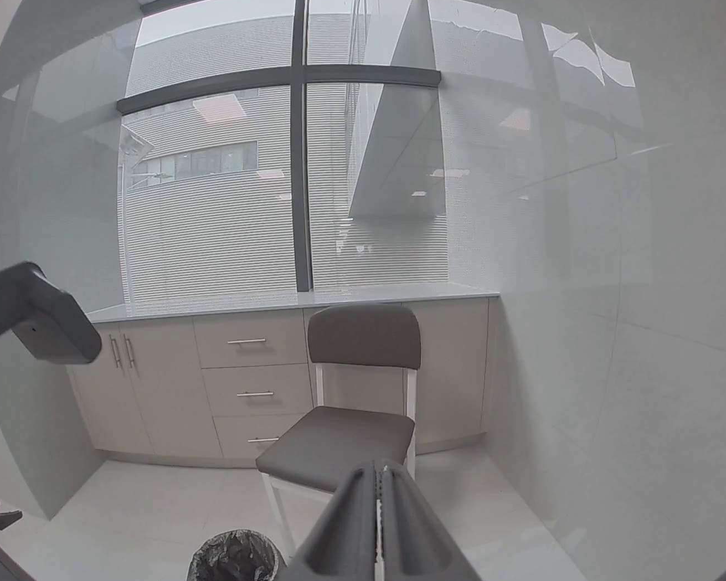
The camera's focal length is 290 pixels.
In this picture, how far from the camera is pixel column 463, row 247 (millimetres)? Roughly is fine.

1422

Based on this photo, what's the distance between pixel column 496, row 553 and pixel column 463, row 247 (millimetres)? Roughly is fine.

1330

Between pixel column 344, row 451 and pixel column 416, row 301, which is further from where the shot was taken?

pixel column 416, row 301

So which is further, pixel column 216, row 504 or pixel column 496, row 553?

pixel column 216, row 504

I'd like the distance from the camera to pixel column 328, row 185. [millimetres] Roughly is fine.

1514

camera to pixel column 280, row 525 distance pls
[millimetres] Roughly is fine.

691

